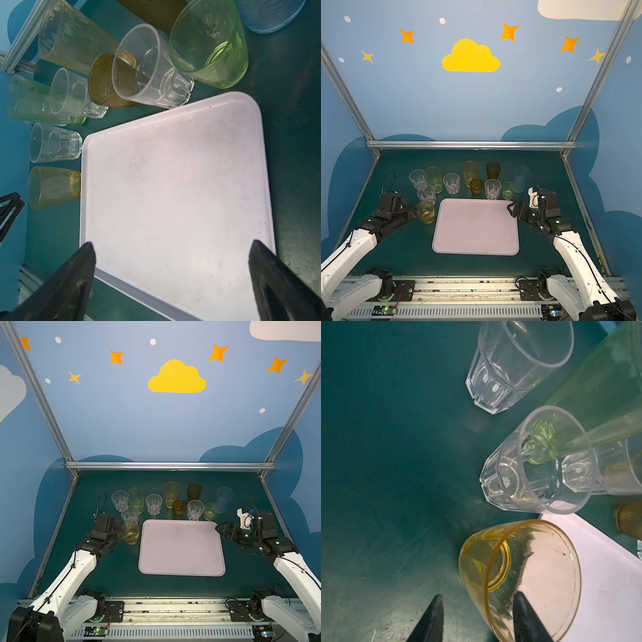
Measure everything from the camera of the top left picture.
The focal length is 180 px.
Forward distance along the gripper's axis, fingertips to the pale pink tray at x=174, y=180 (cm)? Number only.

16.0

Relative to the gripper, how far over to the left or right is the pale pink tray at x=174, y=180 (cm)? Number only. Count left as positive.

-1.0

